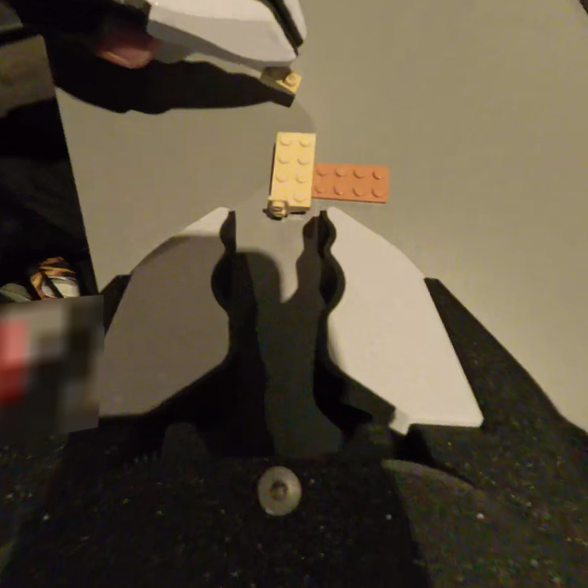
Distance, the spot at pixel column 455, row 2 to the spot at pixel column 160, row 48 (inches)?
about 5.6 inches

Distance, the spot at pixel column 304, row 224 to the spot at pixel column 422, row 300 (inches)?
about 3.0 inches

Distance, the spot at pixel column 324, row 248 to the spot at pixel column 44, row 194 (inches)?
about 10.8 inches

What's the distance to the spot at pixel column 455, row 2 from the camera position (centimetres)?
about 16.2 centimetres

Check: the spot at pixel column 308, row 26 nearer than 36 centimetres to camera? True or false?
true

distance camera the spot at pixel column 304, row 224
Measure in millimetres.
about 153 millimetres

